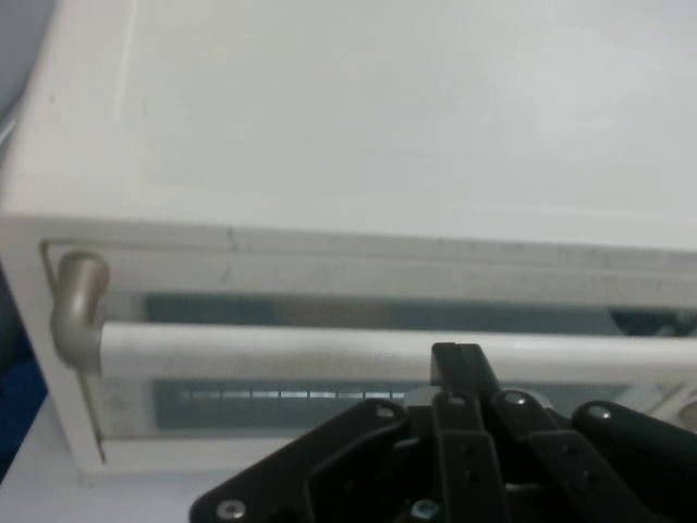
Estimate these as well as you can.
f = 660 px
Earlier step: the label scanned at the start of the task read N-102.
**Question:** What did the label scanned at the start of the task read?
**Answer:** N-102

**Question:** How far away does point <290, 238> sit from the point where this was shot in inches?
**Answer:** Somewhere near 11.7 inches.

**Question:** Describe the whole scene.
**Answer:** A white box-shaped appliance, which looks like a toaster oven, sits on a pale surface with a long bar across its glass front. A black gripper with silver screws reaches in from the bottom of the view. Something blue shows at the left edge.

**Question:** Give me the difference in range between point <571, 80> and point <410, 167>, the first being farther. Report lengths in inches.
**Answer:** Roughly 2.6 inches farther from the camera.

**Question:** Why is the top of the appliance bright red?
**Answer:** The top of the appliance is white, not red.

**Question:** Could you figure out which of point <297, 64> and the door handle at <328, 349> is farther away?
**Answer:** Point <297, 64>.

**Question:** The door handle at <328, 349> and point <297, 64>: distance in inches?
**Answer:** Just about 6.5 inches.

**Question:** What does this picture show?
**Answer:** It shows a black gripper in front of a white appliance with a glass door and a long handle.

